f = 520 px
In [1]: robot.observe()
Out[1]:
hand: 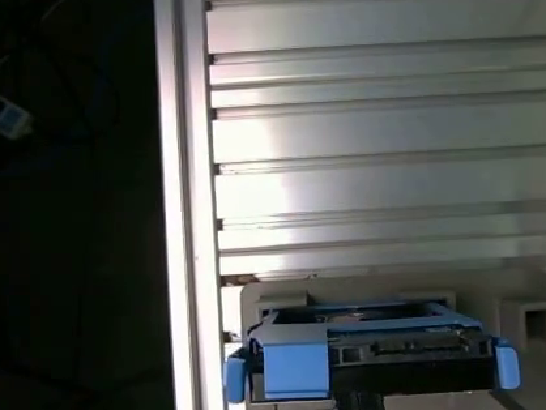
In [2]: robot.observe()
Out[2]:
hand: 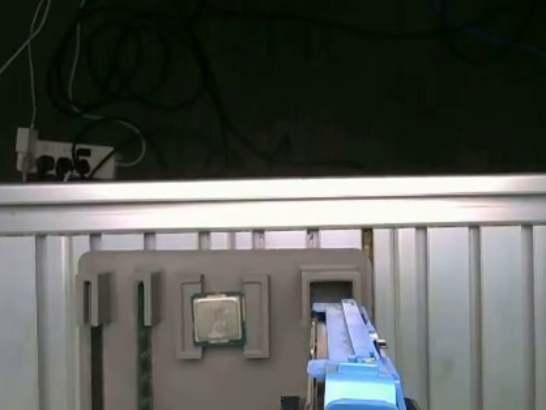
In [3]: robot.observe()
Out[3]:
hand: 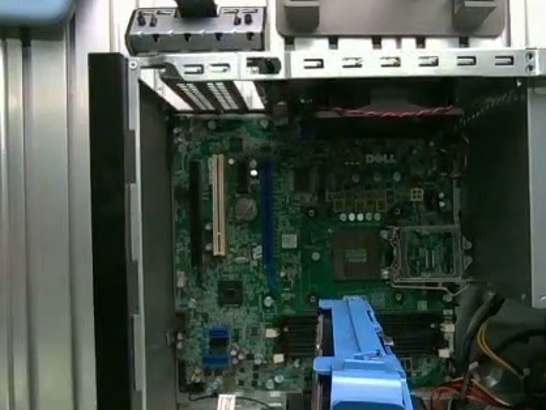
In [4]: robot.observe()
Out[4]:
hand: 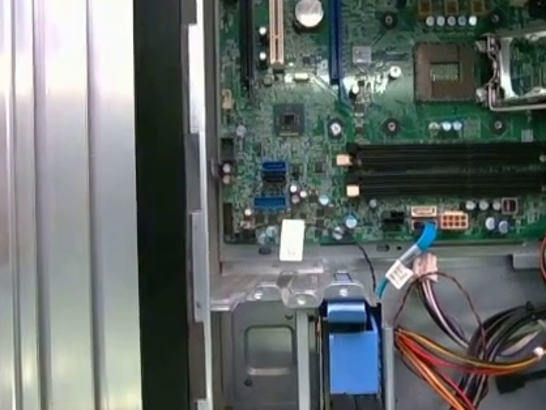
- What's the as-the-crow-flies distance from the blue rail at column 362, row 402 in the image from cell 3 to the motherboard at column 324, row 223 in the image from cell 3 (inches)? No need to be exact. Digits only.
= 13
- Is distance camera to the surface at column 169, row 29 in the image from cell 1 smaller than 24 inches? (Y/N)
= Y
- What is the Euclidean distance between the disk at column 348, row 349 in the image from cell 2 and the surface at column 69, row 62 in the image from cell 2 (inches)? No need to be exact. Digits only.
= 50
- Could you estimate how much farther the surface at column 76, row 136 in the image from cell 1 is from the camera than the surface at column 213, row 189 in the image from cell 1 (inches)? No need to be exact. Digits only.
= 34
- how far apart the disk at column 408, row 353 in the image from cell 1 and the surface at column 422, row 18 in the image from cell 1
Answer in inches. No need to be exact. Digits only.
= 10
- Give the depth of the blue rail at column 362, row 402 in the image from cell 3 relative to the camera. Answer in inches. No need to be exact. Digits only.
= 5
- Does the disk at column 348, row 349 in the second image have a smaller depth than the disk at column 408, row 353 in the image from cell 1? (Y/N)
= Y
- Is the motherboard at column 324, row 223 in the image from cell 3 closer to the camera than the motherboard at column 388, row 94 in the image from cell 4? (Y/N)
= N
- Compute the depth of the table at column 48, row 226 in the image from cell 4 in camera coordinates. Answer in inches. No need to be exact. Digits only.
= 16
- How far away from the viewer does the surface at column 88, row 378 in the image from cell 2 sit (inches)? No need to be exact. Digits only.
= 14
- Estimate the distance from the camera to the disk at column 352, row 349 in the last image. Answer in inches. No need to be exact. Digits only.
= 9
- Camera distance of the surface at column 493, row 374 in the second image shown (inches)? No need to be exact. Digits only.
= 14
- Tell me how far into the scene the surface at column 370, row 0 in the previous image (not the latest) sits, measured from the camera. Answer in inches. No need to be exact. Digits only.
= 18
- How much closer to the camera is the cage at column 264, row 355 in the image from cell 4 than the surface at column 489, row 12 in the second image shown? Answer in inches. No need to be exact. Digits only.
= 32
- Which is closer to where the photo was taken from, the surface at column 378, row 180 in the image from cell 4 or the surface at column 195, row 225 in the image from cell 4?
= surface at column 195, row 225 in the image from cell 4
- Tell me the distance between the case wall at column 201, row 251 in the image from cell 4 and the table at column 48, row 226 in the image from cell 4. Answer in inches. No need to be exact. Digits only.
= 9
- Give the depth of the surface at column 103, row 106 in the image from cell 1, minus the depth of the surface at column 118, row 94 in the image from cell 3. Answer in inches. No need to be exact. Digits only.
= 37
